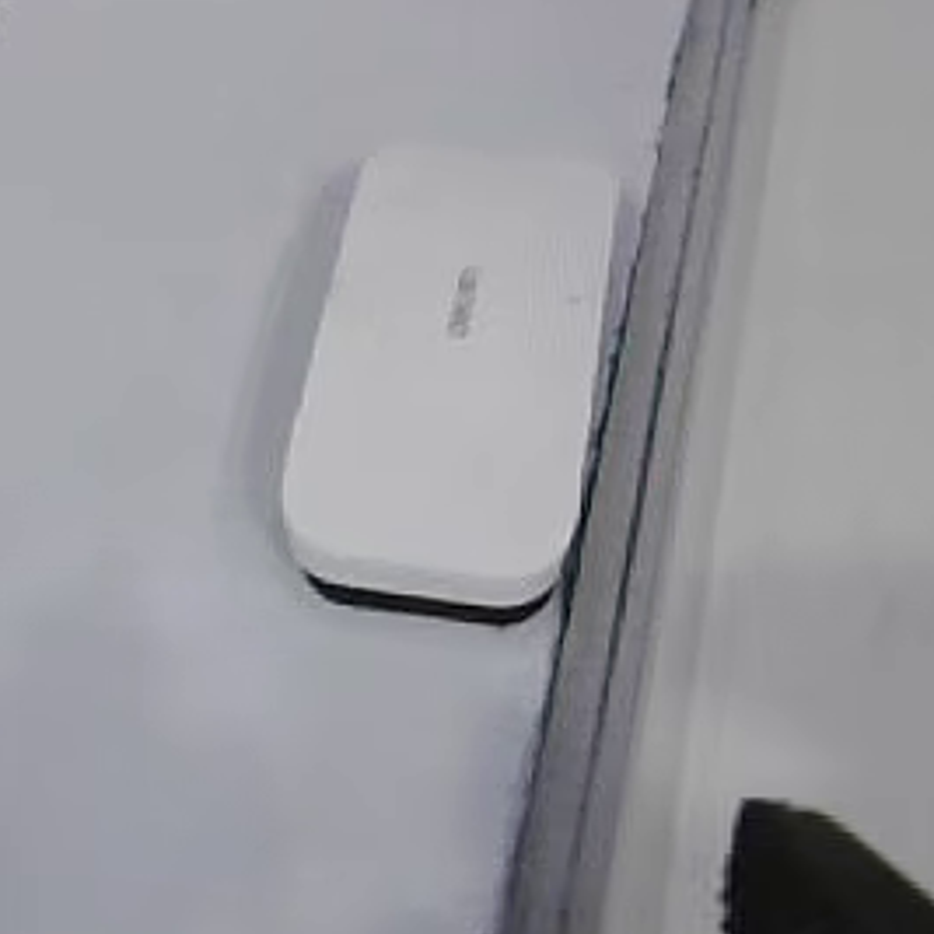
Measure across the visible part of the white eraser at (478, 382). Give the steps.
True size ≈ 6.2 cm
Edge pixels: (314, 359), (591, 398)
Size in pixels = √((591 - 314)² + (398 - 359)²) = 280 px
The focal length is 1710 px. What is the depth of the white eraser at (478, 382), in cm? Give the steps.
Distance = focal length × true size / size in pixels = 1710 × 6.2 / 280 = 37.9 cm
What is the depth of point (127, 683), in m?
0.356
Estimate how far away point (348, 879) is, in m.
0.327
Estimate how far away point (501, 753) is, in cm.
34.4
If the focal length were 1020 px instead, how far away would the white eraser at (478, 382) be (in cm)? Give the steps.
Distance = focal length × true size / size in pixels = 1020 × 6.2 / 280 = 22.6 cm
